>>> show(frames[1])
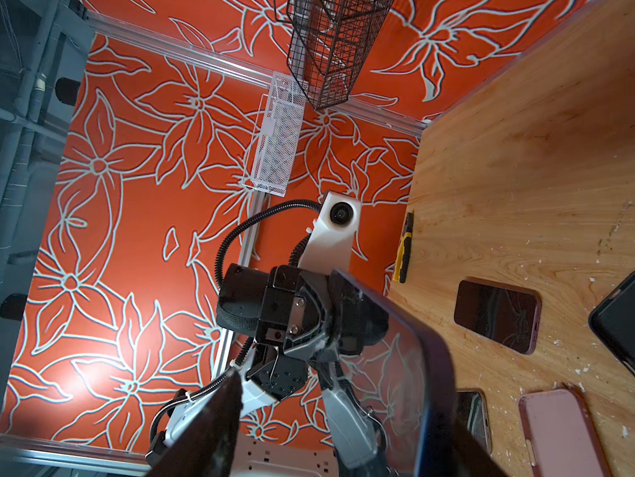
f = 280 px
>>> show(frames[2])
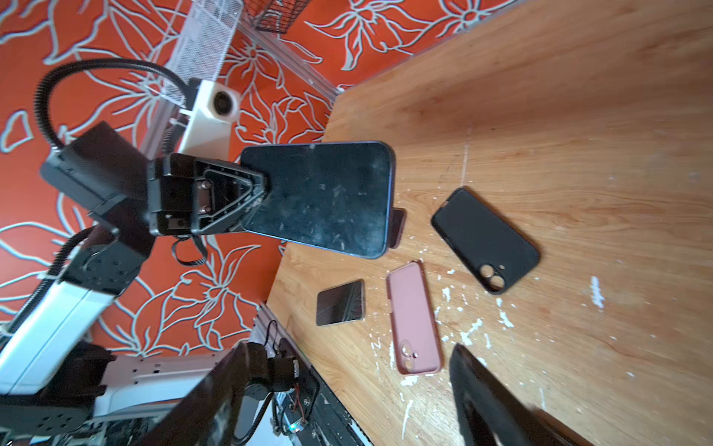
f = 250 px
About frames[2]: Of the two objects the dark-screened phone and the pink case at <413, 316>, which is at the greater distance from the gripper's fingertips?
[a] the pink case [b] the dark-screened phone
a
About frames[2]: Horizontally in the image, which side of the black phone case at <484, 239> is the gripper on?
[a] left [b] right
a
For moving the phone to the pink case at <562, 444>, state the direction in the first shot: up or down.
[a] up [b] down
b
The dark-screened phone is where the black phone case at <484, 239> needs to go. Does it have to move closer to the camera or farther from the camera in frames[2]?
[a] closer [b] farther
a
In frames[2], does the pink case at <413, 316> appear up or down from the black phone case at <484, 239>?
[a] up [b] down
b
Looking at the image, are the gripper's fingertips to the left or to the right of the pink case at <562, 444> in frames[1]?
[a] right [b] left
b
